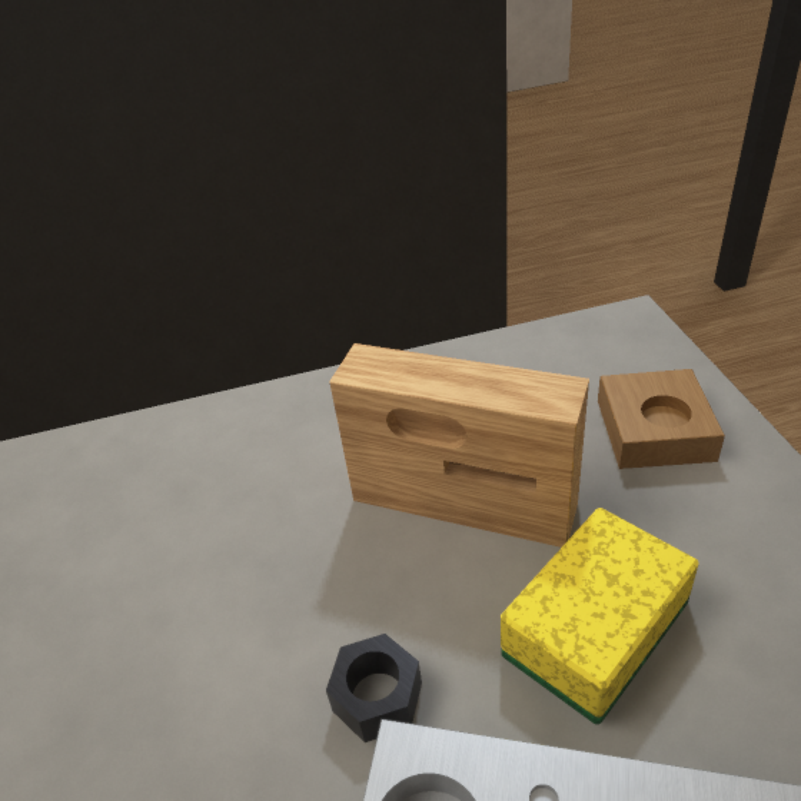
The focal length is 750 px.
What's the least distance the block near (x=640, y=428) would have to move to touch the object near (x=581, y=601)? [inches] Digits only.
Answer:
2.5
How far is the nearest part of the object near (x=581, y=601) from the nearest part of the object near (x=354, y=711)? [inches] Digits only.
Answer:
1.6
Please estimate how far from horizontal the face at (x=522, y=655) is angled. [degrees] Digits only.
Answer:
89
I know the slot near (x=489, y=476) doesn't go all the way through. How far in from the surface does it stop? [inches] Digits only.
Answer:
0.3
